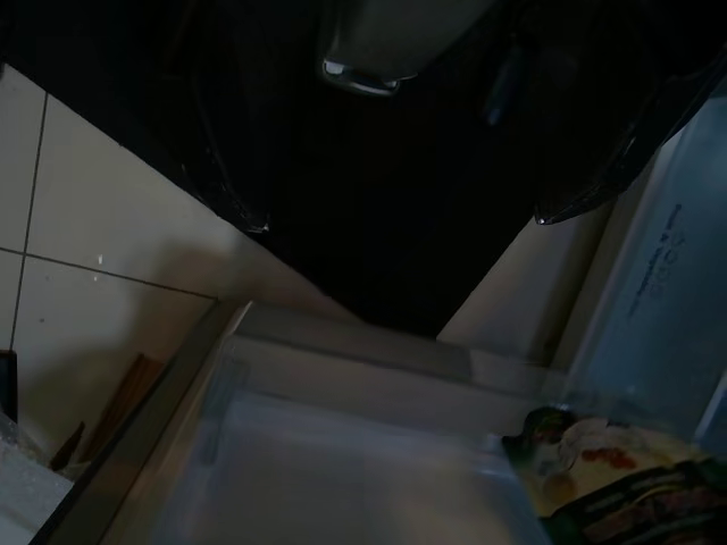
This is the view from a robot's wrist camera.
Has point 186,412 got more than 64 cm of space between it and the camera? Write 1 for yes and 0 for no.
0
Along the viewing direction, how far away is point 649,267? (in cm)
Roughly 65.5 cm.
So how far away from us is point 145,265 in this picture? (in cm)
The depth is 68.0 cm.
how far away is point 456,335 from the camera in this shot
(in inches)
The camera is 30.6 in from point 456,335.
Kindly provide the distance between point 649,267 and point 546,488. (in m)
0.432 m or so.
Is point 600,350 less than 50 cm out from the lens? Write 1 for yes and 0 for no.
0
